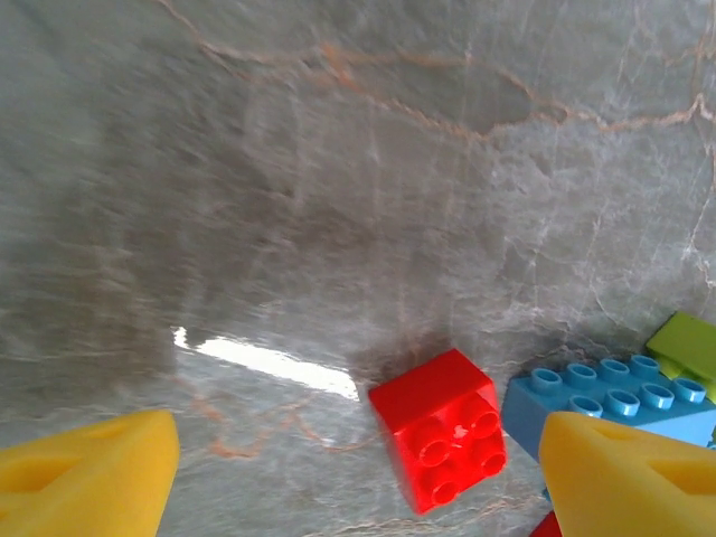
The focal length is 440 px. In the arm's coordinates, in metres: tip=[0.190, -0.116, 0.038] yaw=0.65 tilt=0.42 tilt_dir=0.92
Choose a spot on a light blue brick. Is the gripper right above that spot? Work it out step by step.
Light blue brick: at (610, 401)
Spot straight below the gripper: (314, 362)
Offset right in the image ≈ 0.087 m
Offset up in the image ≈ -0.022 m
Image right, in the arm's axes = (cos(yaw), sin(yaw)) = (cos(0.65), sin(0.65)) = (0.796, 0.605)
Image up, in the arm's axes = (-sin(yaw), cos(yaw)) = (-0.605, 0.796)
Move = offset right · image right + offset up · image up = 0.087 · (0.796, 0.605) + (-0.022) · (-0.605, 0.796) = (0.083, 0.035) m
Target = tip + move = (0.190, -0.116) + (0.083, 0.035) = (0.273, -0.081) m
Distance to move = √(0.083² + 0.035²) = 0.090 m
Lined up (within 0.02 m)? 0.090 ≥ 0.02, so no
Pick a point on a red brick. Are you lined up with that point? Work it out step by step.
Red brick: at (437, 442)
Spot straight below the gripper: (314, 362)
Offset right in the image ≈ 0.027 m
Offset up in the image ≈ -0.021 m
Image right, in the arm's axes = (cos(yaw), sin(yaw)) = (cos(0.65), sin(0.65)) = (0.796, 0.605)
Image up, in the arm's axes = (-sin(yaw), cos(yaw)) = (-0.605, 0.796)
Move = offset right · image right + offset up · image up = 0.027 · (0.796, 0.605) + (-0.021) · (-0.605, 0.796) = (0.034, 0.000) m
Target = tip + move = (0.190, -0.116) + (0.034, 0.000) = (0.224, -0.116) m
Distance to move = √(0.034² + 0.000²) = 0.034 m
Lined up (within 0.02 m)? 0.034 ≥ 0.02, so no
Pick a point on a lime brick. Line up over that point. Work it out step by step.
Lime brick: at (684, 341)
Spot straight below the gripper: (314, 362)
Offset right in the image ≈ 0.140 m
Offset up in the image ≈ -0.020 m (measured in the arm's xy plane; from this camera angle, the point appears above the landing spot)
Image right, in the arm's axes = (cos(yaw), sin(yaw)) = (cos(0.65), sin(0.65)) = (0.796, 0.605)
Image up, in the arm's axes = (-sin(yaw), cos(yaw)) = (-0.605, 0.796)
Move = offset right · image right + offset up · image up = 0.140 · (0.796, 0.605) + (-0.020) · (-0.605, 0.796) = (0.124, 0.069) m
Target = tip + move = (0.190, -0.116) + (0.124, 0.069) = (0.314, -0.047) m
Distance to move = √(0.124² + 0.069²) = 0.142 m
Lined up before moving (within 0.02 m)? 0.142 ≥ 0.02, so no
